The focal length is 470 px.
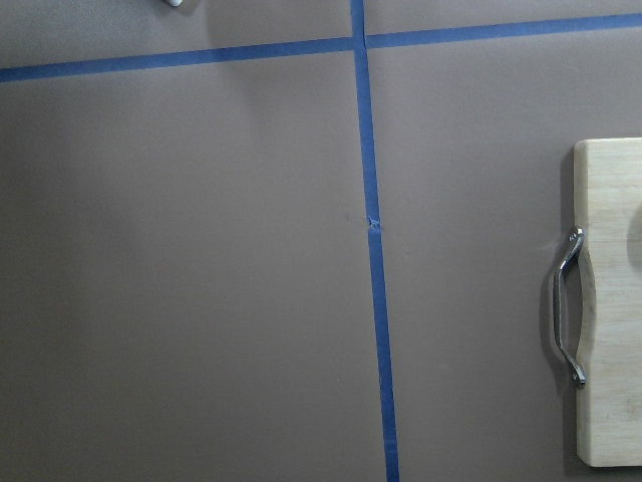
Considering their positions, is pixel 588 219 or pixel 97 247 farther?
pixel 97 247

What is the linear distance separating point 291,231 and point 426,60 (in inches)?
6.33

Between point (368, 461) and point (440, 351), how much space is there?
10.1cm

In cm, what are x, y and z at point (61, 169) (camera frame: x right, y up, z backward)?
(-19.7, 5.7, -35.4)

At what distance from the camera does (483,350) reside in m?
0.352

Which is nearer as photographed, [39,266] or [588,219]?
[588,219]

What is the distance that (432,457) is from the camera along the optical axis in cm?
35.6

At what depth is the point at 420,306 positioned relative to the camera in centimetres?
35.2

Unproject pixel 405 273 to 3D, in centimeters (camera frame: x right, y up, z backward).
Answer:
(6.3, -2.3, -35.1)

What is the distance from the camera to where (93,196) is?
0.355 metres

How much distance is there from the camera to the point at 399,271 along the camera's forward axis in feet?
1.152

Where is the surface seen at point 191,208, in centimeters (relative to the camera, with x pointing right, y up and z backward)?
(-9.9, 2.7, -35.3)

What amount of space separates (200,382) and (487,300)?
22.7 cm

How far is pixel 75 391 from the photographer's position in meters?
0.362

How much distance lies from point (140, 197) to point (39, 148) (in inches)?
3.39

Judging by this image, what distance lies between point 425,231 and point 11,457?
36.9 cm

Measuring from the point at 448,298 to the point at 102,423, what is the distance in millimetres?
283

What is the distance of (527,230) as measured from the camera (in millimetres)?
347

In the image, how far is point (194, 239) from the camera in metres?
0.354

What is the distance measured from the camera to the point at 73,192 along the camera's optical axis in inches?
13.97
